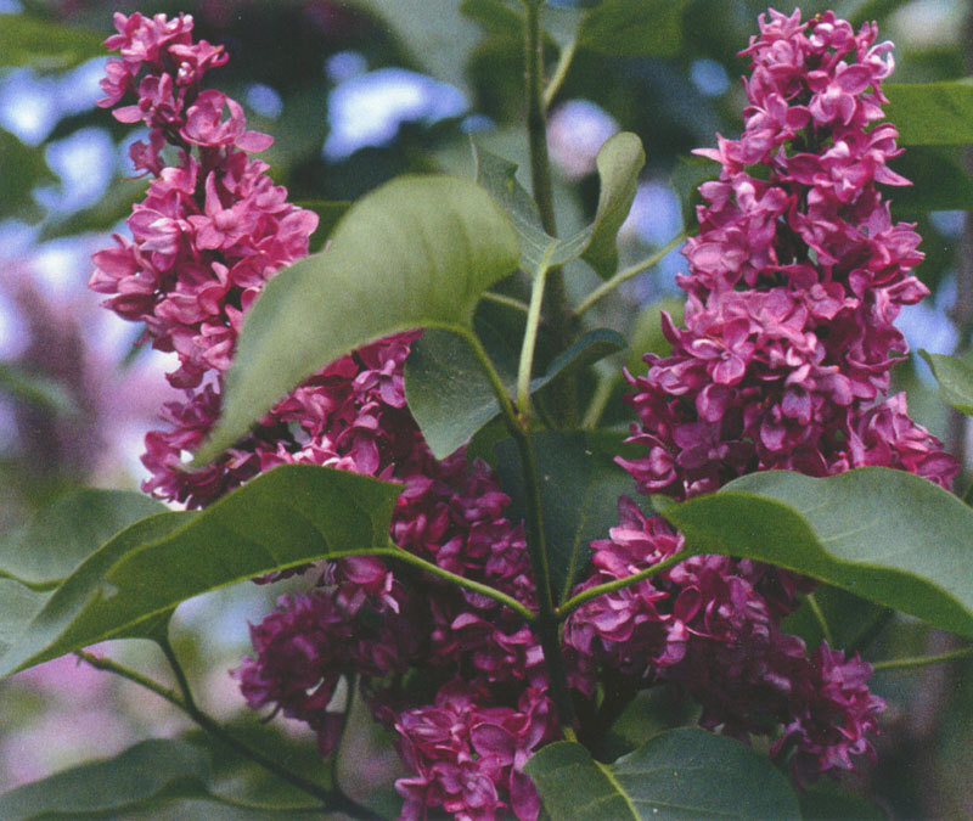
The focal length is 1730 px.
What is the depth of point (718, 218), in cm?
42.4
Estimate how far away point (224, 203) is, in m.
0.428
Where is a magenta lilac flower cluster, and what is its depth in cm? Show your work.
Pixel: (772, 394)
Endpoints: (718, 723), (833, 17)
Size in pixels = sqrt((833 - 718)^2 + (723 - 17)^2) = 715 px
Actual size: about 17.1 cm
Distance = focal length * actual size / size in pixels = 1730 * 17.1 / 715 = 41.4 cm
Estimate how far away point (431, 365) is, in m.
0.417
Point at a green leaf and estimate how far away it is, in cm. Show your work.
Pixel: (367, 290)
Endpoints: (197, 455), (491, 200)
Size in pixels = sqrt((491 - 197)^2 + (455 - 200)^2) = 389 px
Actual size: about 7.8 cm
Distance = focal length * actual size / size in pixels = 1730 * 7.8 / 389 = 34.7 cm
